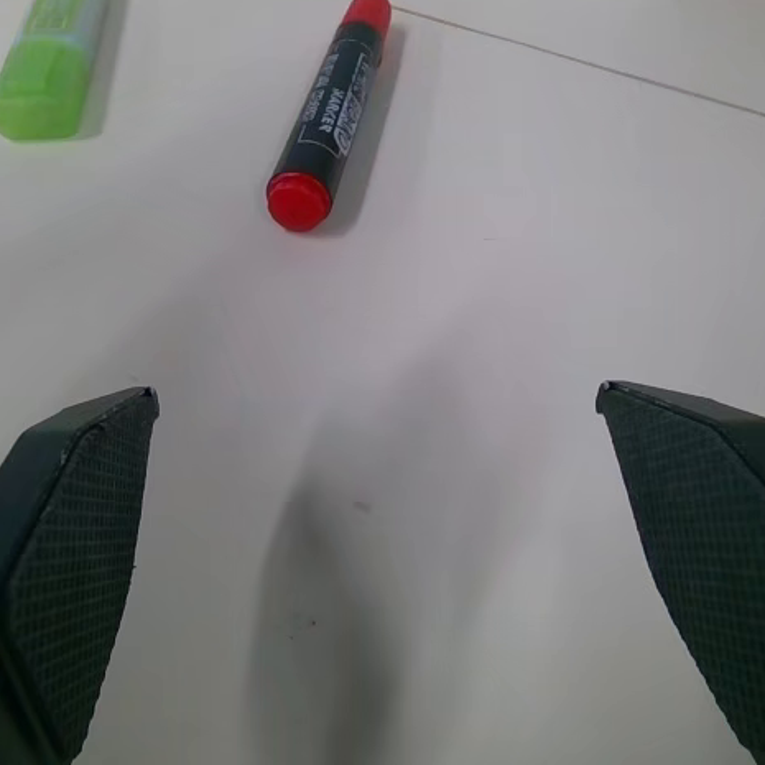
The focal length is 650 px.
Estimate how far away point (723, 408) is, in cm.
8.1
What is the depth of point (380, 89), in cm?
23.0
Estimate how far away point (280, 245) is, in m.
0.182
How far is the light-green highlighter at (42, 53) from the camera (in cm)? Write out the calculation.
Real span ≈ 2.6 cm
Edges: (12, 46), (90, 65)
Span in pixels = √((90 - 12)² + (65 - 46)²) = 80 px
Distance = focal length · real span / span in pixels = 650 · 2.6 / 80 = 21.1 cm
